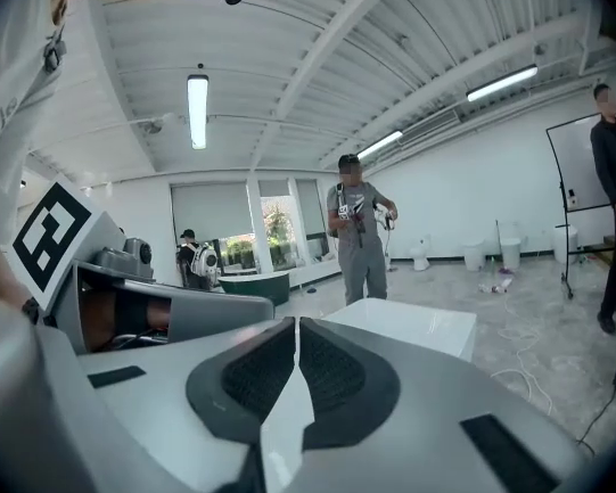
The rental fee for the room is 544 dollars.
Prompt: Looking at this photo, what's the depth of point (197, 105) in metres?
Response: Approx. 1.16 meters.

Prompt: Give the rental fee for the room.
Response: The rental fee for the room is 544 dollars.

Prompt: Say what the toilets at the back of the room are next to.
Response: the white wall

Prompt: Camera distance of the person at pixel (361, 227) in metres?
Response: Approx. 1.35 meters.

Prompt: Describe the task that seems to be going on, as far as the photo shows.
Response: people testing or operating robotic equipment

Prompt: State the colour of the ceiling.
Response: The ceiling is white.

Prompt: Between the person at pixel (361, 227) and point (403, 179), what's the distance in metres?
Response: Approx. 3.37 meters.

